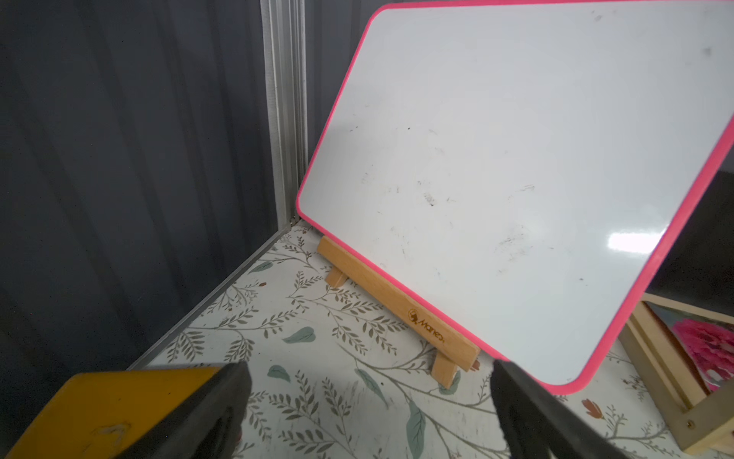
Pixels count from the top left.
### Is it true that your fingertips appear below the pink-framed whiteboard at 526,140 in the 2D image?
yes

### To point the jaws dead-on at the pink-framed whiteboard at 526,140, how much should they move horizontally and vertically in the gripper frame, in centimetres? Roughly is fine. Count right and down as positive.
(13, -5)

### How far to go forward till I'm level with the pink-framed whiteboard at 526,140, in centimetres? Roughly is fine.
16

